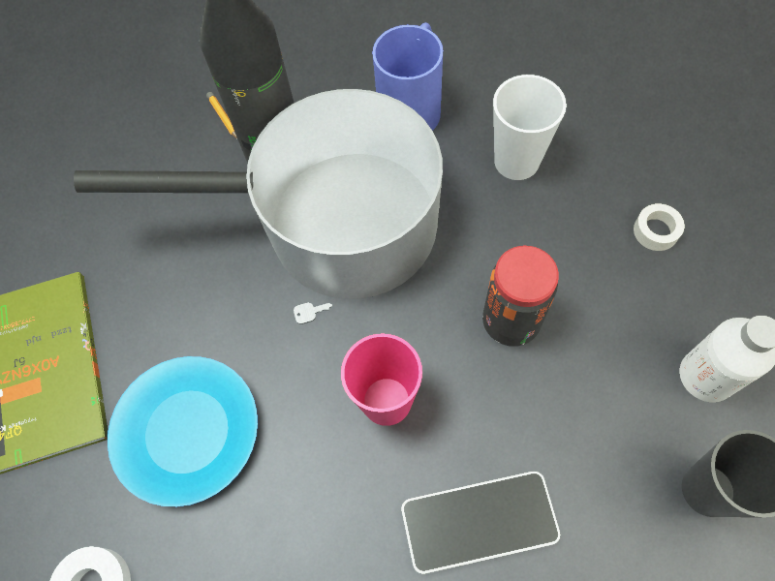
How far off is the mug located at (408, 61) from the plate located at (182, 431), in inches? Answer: 19.6
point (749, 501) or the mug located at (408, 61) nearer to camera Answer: point (749, 501)
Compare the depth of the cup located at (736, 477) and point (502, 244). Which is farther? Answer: point (502, 244)
